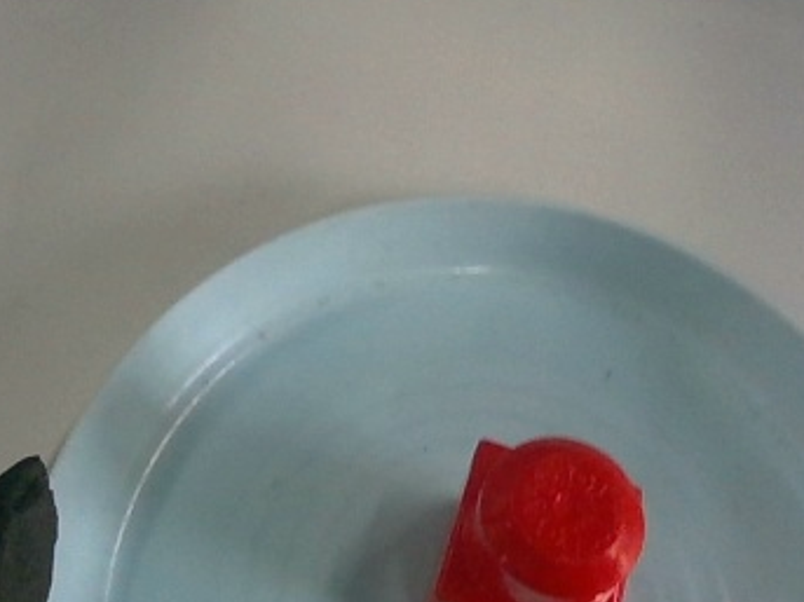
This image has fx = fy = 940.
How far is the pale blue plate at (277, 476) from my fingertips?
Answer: From the fingertips, the distance to the pale blue plate at (277, 476) comes to 11.4 cm.
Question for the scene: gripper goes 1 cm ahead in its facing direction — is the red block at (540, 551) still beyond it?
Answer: Yes
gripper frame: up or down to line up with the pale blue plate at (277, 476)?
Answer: In the end effector's frame, the vertical direction toward the pale blue plate at (277, 476) is down.
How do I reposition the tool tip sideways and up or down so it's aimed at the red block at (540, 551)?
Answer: The gripper is lined up with the red block at (540, 551) once it moves 1.9 cm right and 4.2 cm down.
